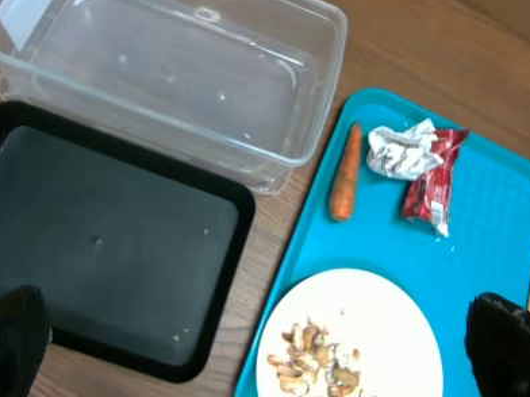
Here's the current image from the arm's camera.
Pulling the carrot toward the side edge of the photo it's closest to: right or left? Right
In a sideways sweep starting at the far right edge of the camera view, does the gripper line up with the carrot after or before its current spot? Before
